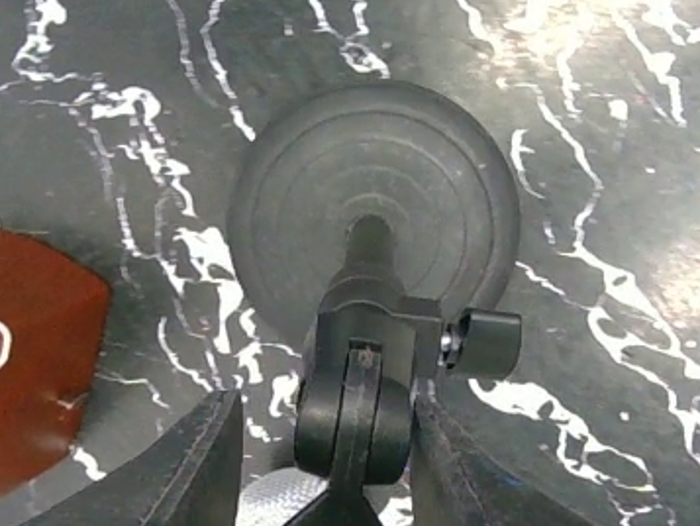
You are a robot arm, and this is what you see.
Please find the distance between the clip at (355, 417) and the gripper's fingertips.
0.5in
